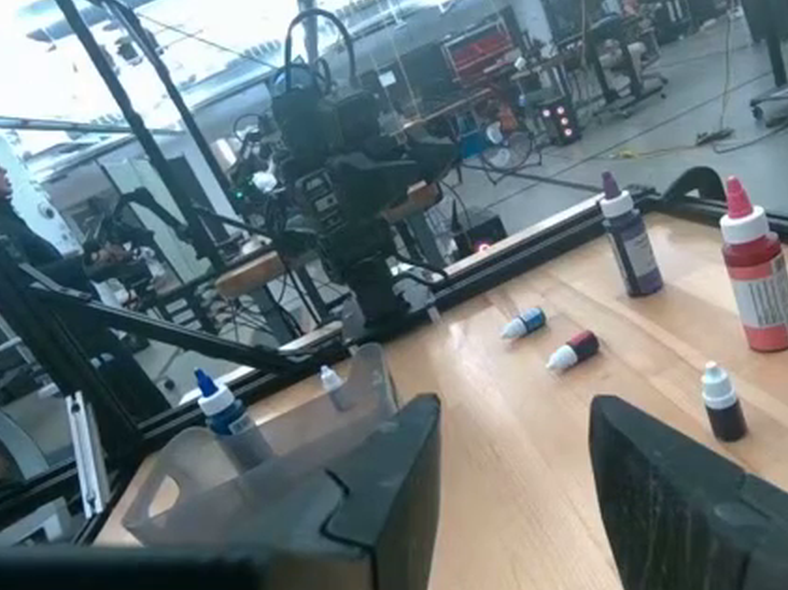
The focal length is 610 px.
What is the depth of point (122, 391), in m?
0.768
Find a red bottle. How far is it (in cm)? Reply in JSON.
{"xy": [755, 262], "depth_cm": 38.1}
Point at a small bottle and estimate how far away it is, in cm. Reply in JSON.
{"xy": [725, 415], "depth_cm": 34.2}
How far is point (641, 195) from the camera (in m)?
0.783
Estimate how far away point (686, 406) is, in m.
0.394
